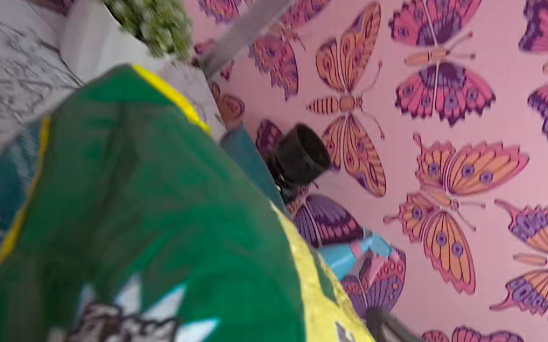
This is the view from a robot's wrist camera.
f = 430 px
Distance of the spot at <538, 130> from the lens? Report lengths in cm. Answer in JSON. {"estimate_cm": 61.0}
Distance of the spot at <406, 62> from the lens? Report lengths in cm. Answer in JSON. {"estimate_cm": 75.9}
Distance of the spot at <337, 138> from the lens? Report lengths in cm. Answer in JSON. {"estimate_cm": 83.6}
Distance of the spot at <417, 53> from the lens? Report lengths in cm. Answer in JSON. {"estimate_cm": 74.9}
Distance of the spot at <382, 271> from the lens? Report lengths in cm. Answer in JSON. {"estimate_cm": 75.4}
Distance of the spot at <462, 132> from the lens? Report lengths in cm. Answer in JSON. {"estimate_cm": 68.5}
